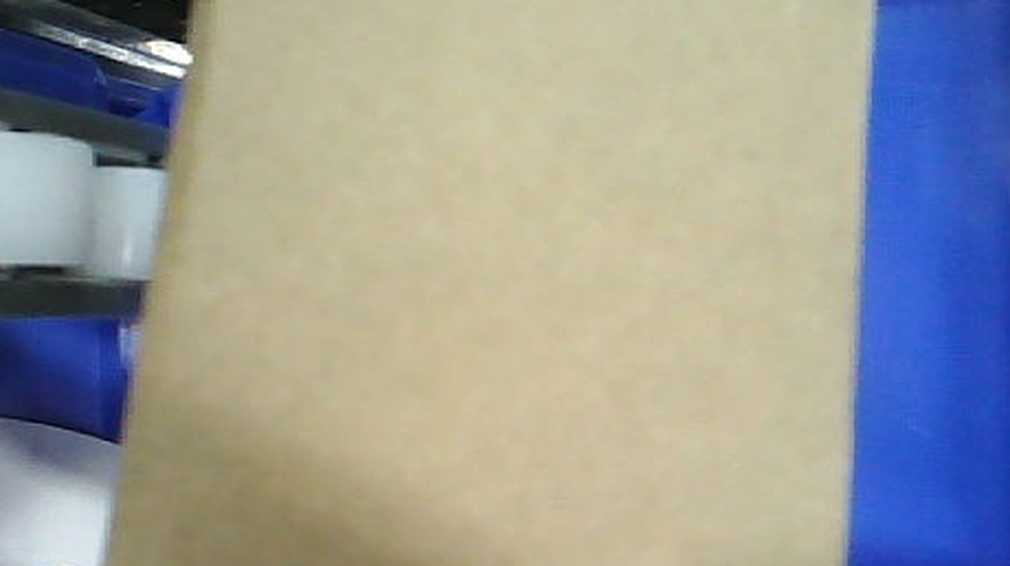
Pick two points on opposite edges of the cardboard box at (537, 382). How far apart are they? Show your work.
Actual size ~ 5.2 cm
Endpoints: (139, 361), (852, 400)
Size in the image = sqrt((852 - 139)**2 + (400 - 361)**2) = 714 px
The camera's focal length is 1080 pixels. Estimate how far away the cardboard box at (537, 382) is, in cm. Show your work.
Distance = focal length * actual size / size in the image = 1080 * 5.2 / 714 = 7.9 cm
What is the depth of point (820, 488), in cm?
7.8
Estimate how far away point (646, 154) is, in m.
0.080
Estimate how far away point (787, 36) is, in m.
0.081
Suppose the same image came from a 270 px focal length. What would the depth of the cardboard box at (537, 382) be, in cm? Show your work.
Distance = focal length * actual size / size in the image = 270 * 5.2 / 714 = 2.0 cm
